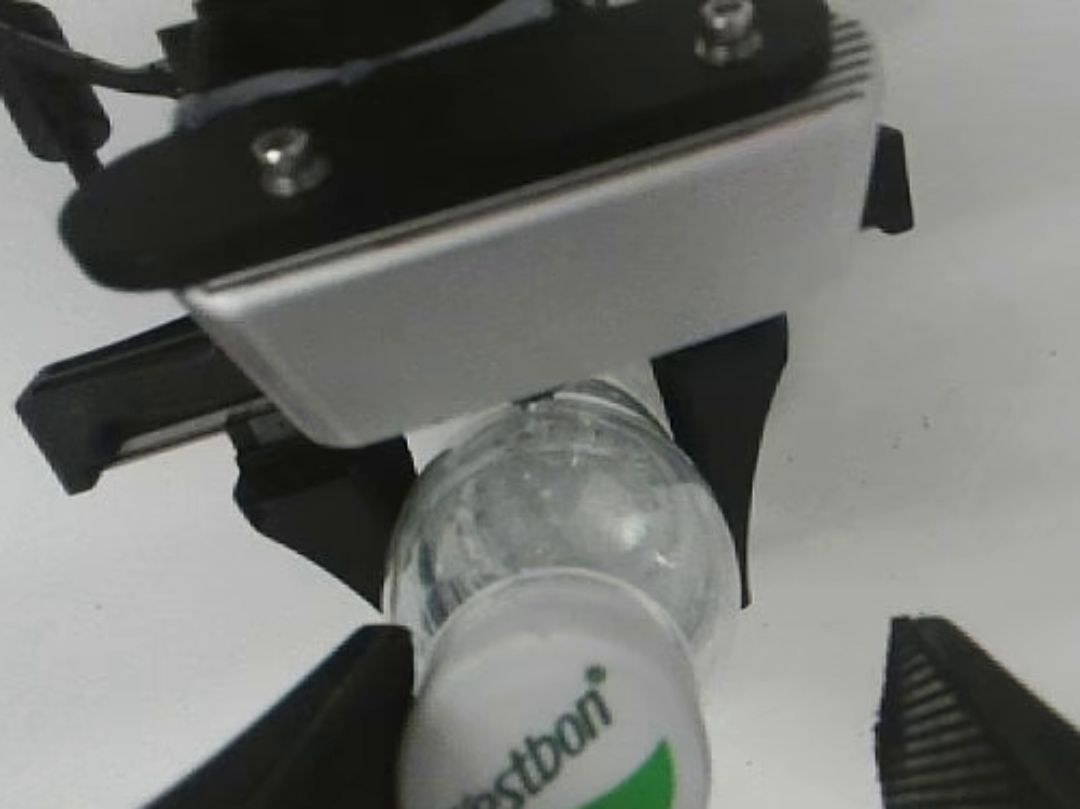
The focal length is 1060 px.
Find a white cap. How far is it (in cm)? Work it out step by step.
Pixel: (557, 771)
Endpoints: (404, 747), (705, 747)
Size in pixels = 705 - 404 = 301 px
Real size ~ 2.8 cm
Depth = focal length * real size / size in pixels = 1060 * 2.8 / 301 = 9.9 cm
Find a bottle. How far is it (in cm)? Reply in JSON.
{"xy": [565, 583], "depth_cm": 10.8}
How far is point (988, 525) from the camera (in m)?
0.28
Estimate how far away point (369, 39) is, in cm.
13.1
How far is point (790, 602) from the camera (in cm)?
28.3
